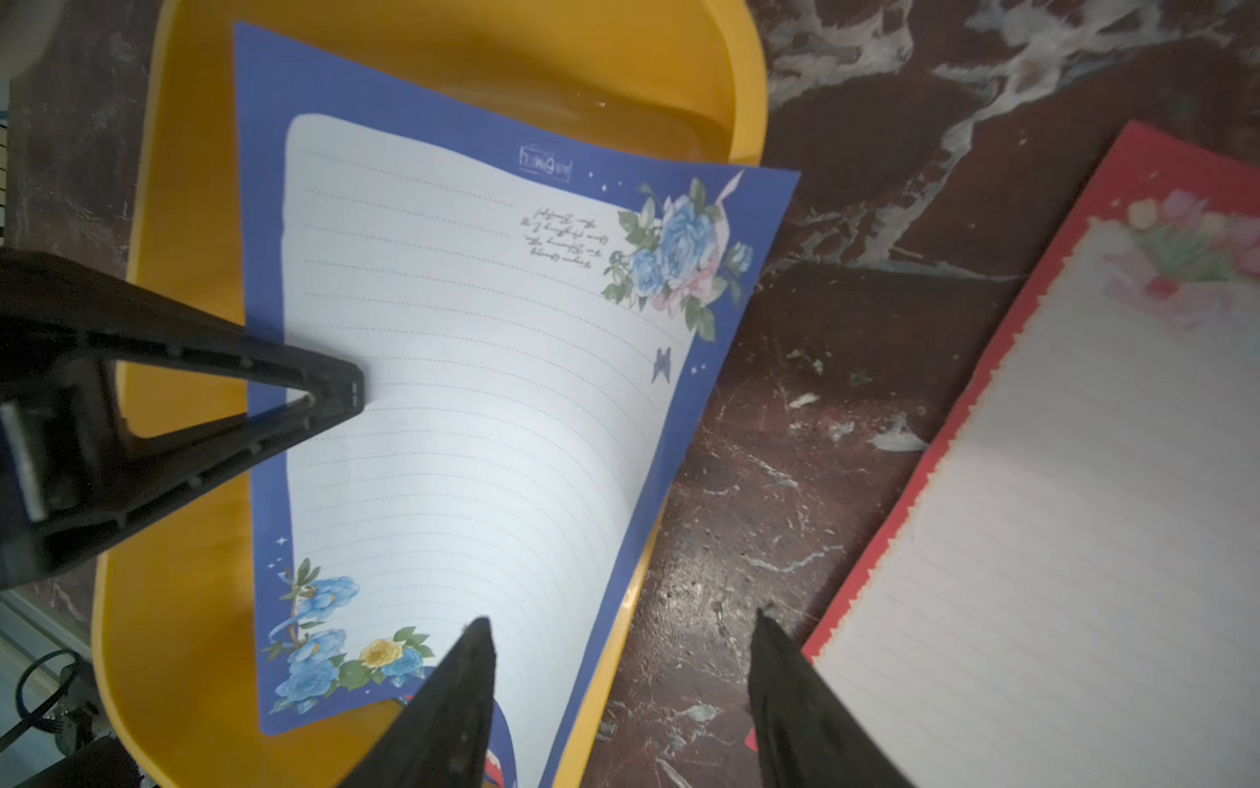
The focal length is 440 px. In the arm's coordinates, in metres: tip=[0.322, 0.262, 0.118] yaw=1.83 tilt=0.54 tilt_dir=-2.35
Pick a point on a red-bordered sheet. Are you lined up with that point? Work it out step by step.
Red-bordered sheet: at (1058, 511)
Spot straight below the gripper: (690, 510)
Offset right in the image ~ 0.129 m
Offset up in the image ~ 0.011 m
Image right, in the arm's axes = (cos(yaw), sin(yaw)) = (cos(1.83), sin(1.83)) = (-0.256, 0.967)
Image up, in the arm's axes = (-sin(yaw), cos(yaw)) = (-0.967, -0.256)
Move = offset right * image right + offset up * image up = 0.129 * (-0.256, 0.967) + 0.011 * (-0.967, -0.256) = (-0.044, 0.122) m
Target = tip + move = (0.322, 0.262) + (-0.044, 0.122) = (0.278, 0.384) m
Distance to move = sqrt((-0.044)**2 + 0.122**2) = 0.130 m
Lined up (within 0.02 m)? 0.130 >= 0.02, so no
